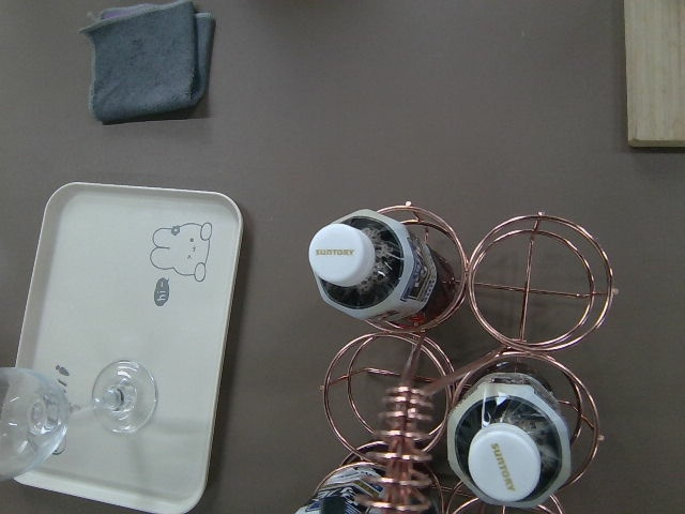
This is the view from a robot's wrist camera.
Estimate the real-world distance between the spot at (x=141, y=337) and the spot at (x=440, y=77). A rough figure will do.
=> Approximately 39 centimetres.
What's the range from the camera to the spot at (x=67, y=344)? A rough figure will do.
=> The depth is 51 centimetres.
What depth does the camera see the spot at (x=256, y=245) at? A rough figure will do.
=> Depth: 49 centimetres.
